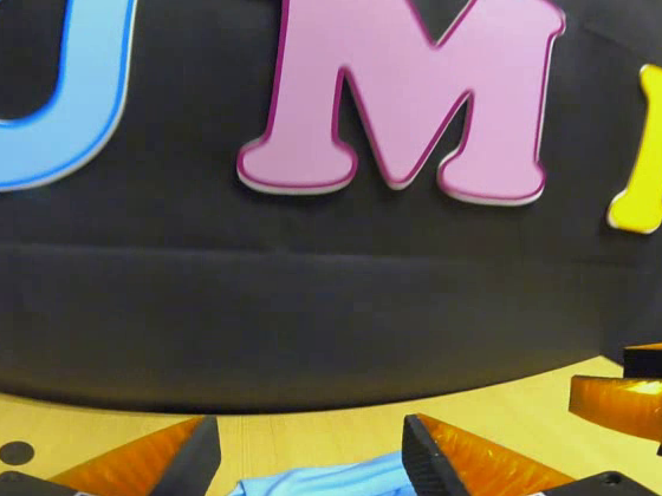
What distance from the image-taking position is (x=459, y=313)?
41.4 cm

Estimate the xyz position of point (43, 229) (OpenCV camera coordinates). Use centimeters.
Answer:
(-26.1, -2.0, 27.2)

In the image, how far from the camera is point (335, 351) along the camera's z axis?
0.405 m

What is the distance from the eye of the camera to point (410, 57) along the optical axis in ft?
0.974

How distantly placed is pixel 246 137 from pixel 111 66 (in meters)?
0.141

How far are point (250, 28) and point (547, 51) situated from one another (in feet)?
1.040

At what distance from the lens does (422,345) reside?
0.425 metres

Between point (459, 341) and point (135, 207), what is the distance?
1.298 ft

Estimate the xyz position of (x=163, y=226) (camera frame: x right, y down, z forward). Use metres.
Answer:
(-0.143, -0.022, 0.301)

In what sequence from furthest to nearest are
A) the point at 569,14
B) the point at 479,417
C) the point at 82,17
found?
1. the point at 479,417
2. the point at 569,14
3. the point at 82,17

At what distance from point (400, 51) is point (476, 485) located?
349mm

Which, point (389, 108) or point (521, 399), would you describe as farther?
point (521, 399)

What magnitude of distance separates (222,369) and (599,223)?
1.716ft

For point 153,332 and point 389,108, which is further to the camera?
point 153,332

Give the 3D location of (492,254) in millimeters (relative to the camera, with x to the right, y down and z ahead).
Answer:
(177, 8, 388)

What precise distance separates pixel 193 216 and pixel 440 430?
0.866ft

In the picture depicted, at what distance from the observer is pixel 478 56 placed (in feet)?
1.015

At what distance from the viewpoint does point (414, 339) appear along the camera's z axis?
0.417 metres

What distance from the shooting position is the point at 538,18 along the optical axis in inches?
11.80

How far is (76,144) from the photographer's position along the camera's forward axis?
0.254 meters

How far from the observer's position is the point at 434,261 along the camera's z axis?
374mm

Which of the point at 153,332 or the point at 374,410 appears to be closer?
the point at 153,332

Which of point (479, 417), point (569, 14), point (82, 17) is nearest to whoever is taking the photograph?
point (82, 17)
